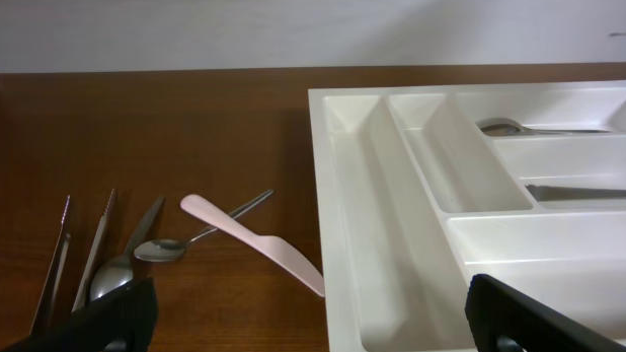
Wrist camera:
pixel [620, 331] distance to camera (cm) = 23.1
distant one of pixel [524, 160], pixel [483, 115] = pixel [483, 115]
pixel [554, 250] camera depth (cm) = 27.0
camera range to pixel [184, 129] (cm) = 44.5
